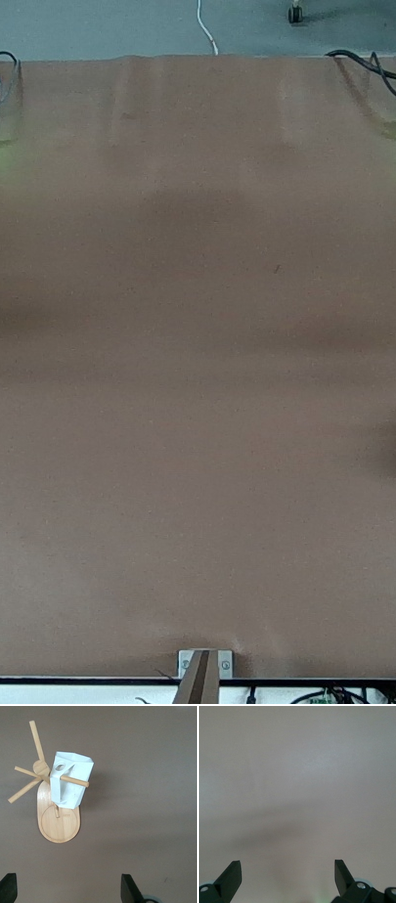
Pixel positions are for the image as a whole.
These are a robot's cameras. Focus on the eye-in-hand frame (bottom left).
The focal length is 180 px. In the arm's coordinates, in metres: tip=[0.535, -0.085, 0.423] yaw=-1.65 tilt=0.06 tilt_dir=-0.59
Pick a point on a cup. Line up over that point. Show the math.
Cup: at (72, 793)
Where the gripper would land: (73, 832)
Offset right in the picture ≈ 0.002 m
Offset up in the picture ≈ 0.102 m
Picture right, in the arm's axes = (cos(yaw), sin(yaw)) = (cos(-1.65), sin(-1.65)) = (-0.079, -0.997)
Picture up, in the arm's axes = (-sin(yaw), cos(yaw)) = (0.997, -0.079)
Move = offset right * picture right + offset up * picture up = 0.002 * (-0.079, -0.997) + 0.102 * (0.997, -0.079) = (0.102, -0.010) m
Goal = tip + move = (0.535, -0.085) + (0.102, -0.010) = (0.637, -0.095) m
Distance to move = sqrt(0.102^2 + (-0.010)^2) = 0.102 m
Lined up to begin with (within 0.02 m)? 0.102 >= 0.02, so no
